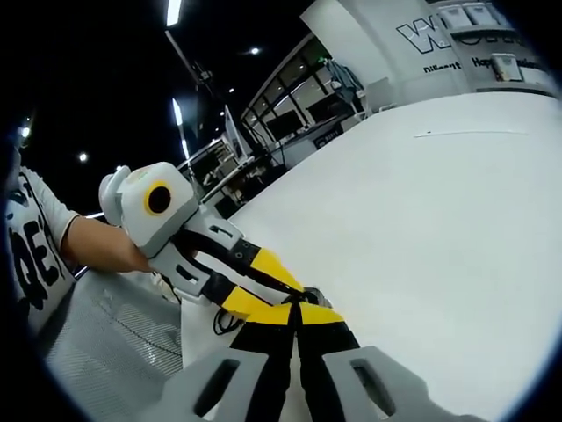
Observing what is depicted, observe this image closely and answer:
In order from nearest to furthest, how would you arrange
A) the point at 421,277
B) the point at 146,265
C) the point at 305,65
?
the point at 421,277, the point at 146,265, the point at 305,65

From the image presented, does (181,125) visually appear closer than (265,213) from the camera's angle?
No

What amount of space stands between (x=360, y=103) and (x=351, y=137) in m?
2.027

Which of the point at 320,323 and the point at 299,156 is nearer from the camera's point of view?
the point at 320,323

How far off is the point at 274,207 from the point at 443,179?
346 mm

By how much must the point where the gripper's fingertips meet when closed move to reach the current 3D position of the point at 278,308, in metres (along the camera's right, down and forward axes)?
(-0.010, -0.011, -0.031)

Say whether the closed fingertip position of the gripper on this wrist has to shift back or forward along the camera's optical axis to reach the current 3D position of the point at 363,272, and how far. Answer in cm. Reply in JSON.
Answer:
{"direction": "forward", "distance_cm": 2.1}

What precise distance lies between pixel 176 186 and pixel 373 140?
0.497m

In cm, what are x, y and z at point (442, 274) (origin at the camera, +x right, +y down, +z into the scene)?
(11.0, 4.2, 9.6)

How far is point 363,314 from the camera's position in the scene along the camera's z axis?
114mm

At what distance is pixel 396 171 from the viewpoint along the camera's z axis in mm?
250

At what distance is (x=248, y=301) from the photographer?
124 mm

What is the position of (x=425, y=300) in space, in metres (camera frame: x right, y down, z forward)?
(0.092, 0.057, 0.092)

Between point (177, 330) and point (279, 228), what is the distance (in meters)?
0.255

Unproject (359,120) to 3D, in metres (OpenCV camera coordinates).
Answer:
(0.920, -1.270, 2.101)

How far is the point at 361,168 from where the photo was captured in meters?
0.338

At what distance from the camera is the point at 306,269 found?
0.193 metres

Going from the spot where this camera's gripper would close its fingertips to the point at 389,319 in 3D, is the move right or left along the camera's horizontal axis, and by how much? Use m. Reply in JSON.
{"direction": "right", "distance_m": 0.063}

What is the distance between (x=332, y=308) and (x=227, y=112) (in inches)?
29.09

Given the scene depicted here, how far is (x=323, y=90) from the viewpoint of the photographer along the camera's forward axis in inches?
116.10

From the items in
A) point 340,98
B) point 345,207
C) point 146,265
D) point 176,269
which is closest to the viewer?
point 176,269

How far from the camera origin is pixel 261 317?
8.3 cm

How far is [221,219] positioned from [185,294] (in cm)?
7.9

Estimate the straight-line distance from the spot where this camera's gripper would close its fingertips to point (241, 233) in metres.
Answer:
0.077

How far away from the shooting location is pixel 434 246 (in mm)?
119

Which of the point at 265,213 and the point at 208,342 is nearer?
the point at 208,342

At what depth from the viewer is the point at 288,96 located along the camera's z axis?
362.8 cm
